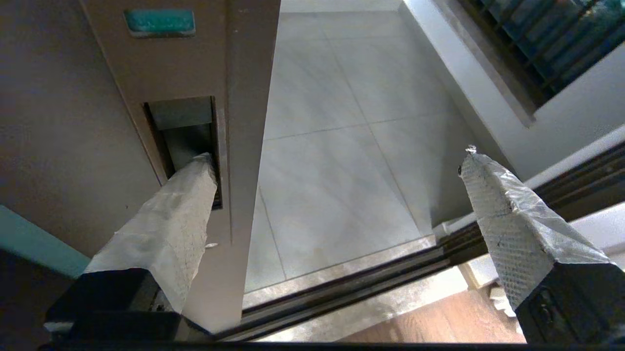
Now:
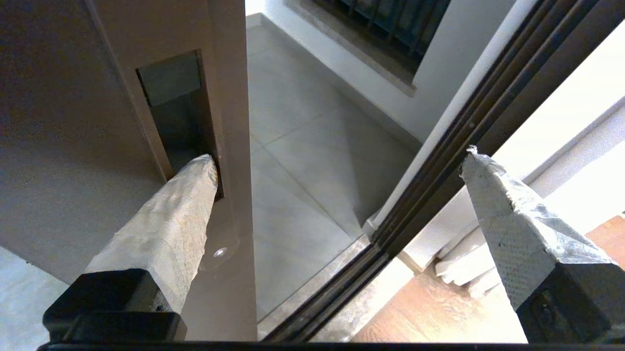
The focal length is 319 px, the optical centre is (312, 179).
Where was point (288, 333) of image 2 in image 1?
[343, 289]
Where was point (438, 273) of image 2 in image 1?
[492, 296]
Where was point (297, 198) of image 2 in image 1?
[382, 180]
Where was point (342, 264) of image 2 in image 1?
[405, 252]
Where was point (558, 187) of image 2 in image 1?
out of view
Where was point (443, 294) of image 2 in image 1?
[489, 317]
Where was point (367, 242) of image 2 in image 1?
[433, 242]
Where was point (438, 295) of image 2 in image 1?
[483, 315]
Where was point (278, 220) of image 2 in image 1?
[360, 192]
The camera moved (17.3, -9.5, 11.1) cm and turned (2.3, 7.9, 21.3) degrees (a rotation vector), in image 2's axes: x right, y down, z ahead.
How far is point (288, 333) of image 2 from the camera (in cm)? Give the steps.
Match in image 1: (343, 289)
Lens distortion: small
Without the rotation = (343, 289) rotated by (-2.3, -7.9, -21.3) degrees = (340, 291)
Parallax in x = 340 - 288 = 52 px
Pixels from centre = 340 - 312 = 28 px
Depth = (focal length * move right - pixels from centre * move ahead) / parallax = (319 * 17.3 - 28 * 11.1) / 52 = (5518.7 - 310.8) / 52 = 5207.9 / 52 = 100.2 cm
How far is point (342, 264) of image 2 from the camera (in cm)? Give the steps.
Match in image 1: (405, 252)
Lens distortion: small
Without the rotation = (405, 252) rotated by (-2.3, -7.9, -21.3) degrees = (382, 233)
Parallax in x = 382 - 342 = 40 px
Pixels from centre = 382 - 312 = 70 px
Depth = (focal length * move right - pixels from centre * move ahead) / parallax = (319 * 17.3 - 70 * 11.1) / 40 = (5518.7 - 777) / 40 = 4741.7 / 40 = 118.5 cm
